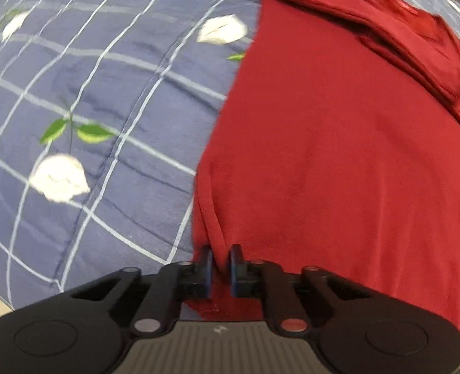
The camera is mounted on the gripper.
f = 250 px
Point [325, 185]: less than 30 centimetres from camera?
yes
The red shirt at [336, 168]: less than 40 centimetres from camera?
yes
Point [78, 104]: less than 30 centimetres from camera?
yes
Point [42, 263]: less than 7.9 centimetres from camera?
no
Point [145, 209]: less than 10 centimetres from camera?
no
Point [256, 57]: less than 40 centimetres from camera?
yes
